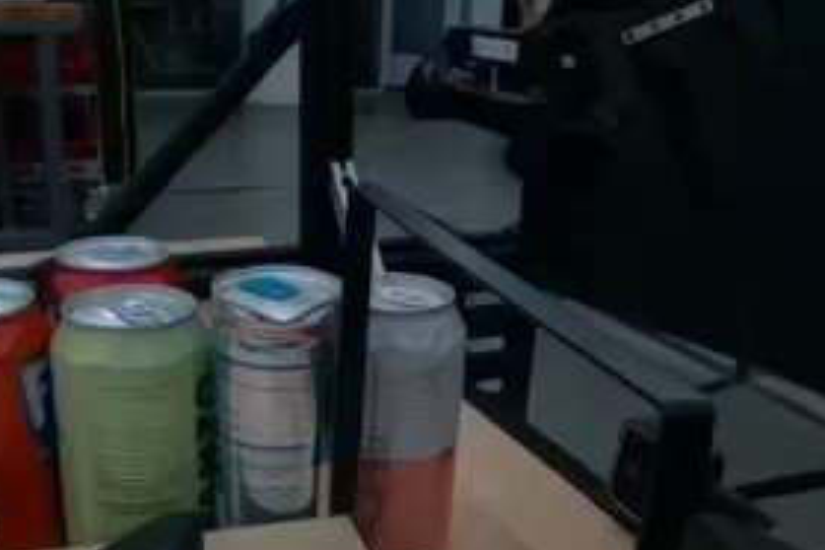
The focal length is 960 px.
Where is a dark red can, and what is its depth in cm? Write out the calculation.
Pixel: (110, 258)
Opposite edges: (52, 277), (168, 255)
Size in the image = √((168 − 52)² + (277 − 255)²) = 118 px
True size ≈ 5.5 cm
Distance = focal length × true size / size in the image = 960 × 5.5 / 118 = 44.7 cm
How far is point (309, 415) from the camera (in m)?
0.377
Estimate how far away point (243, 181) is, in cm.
391.5
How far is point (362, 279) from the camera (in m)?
0.357
